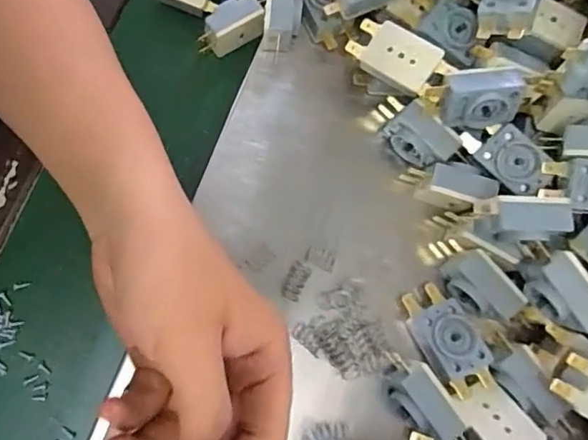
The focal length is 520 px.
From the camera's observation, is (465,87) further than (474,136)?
No

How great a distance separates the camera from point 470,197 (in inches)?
12.24

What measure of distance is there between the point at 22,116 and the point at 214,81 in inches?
5.44

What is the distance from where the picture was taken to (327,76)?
33.8cm

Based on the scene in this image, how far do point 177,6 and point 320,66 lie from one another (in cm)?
10.6

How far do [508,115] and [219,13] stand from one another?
181mm

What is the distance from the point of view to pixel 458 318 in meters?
0.31

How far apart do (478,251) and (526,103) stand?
90 millimetres

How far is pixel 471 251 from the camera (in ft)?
1.03

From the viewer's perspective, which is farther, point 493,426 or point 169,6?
point 169,6

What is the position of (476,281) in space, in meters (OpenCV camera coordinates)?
(0.095, 0.032, 0.310)

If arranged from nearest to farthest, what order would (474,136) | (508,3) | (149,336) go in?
(149,336) → (508,3) → (474,136)

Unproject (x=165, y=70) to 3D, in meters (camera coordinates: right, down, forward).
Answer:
(-0.094, -0.110, 0.363)

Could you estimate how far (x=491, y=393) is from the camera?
305 mm

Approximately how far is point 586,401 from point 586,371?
0.53 inches

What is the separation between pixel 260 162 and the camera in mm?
318

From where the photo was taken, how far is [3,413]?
296 mm

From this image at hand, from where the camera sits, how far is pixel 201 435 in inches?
8.11

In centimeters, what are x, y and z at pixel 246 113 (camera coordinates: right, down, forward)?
(-3.1, -6.7, 31.9)

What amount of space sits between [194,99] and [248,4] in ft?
0.25

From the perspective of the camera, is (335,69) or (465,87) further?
(335,69)

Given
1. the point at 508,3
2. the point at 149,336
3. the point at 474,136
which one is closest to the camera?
the point at 149,336

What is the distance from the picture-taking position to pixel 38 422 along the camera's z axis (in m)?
0.30
